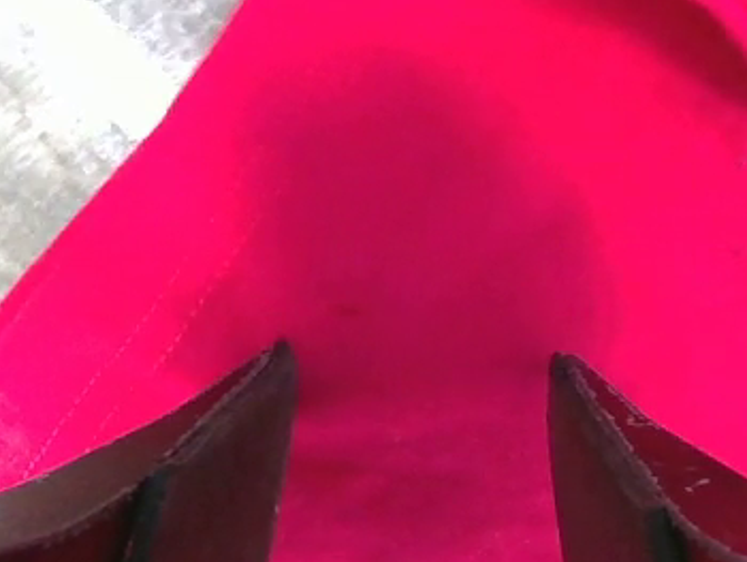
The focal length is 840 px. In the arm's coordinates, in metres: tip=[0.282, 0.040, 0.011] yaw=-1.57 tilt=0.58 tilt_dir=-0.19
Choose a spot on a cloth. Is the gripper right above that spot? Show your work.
Cloth: pixel (701, 73)
Spot straight below the gripper: (414, 361)
Error right in the image ~ 0.047 m
Error up in the image ~ 0.052 m
Image right, in the arm's axes = (cos(yaw), sin(yaw)) = (cos(-1.57), sin(-1.57)) = (0.001, -1.000)
Image up, in the arm's axes = (-sin(yaw), cos(yaw)) = (1.000, 0.001)
Move = error right * image right + error up * image up = 0.047 * (0.001, -1.000) + 0.052 * (1.000, 0.001) = (0.052, -0.047) m
New position = tip + move = (0.282, 0.040) + (0.052, -0.047) = (0.334, -0.007) m
Distance to move = sqrt(0.052**2 + (-0.047)**2) = 0.070 m
Lined up (within 0.02 m)? 0.070 >= 0.02, so no
